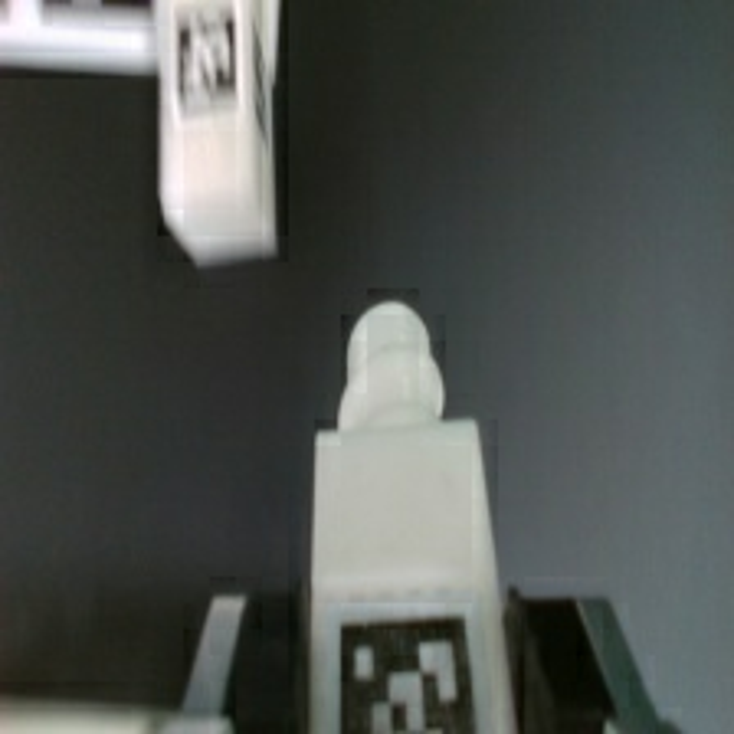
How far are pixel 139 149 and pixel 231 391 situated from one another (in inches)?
2.54

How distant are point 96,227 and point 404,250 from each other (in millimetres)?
115

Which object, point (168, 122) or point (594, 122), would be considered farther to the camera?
point (594, 122)

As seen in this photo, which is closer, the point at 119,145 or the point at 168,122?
the point at 168,122

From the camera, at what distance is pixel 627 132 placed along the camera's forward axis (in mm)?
195

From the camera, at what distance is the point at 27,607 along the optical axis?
0.594 ft

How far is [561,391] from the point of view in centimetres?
18.5

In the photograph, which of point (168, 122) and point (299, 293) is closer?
point (168, 122)

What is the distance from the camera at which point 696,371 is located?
0.185 m

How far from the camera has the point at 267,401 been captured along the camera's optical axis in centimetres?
18.6

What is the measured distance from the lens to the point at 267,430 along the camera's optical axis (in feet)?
0.607

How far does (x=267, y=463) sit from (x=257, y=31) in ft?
0.280

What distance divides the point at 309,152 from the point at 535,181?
3.35 inches

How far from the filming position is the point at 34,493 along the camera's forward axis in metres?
0.185

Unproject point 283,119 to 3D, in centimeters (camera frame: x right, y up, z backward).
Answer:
(-3.4, 5.2, -19.8)

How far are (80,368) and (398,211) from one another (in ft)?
0.396

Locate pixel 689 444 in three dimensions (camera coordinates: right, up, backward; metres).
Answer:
(0.111, -0.016, -0.182)

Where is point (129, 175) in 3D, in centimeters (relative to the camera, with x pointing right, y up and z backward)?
(-9.2, 4.0, -19.6)

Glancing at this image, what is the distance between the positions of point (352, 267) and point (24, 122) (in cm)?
13.1

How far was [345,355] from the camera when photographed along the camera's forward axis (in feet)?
0.616

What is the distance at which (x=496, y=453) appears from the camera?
18.3 centimetres
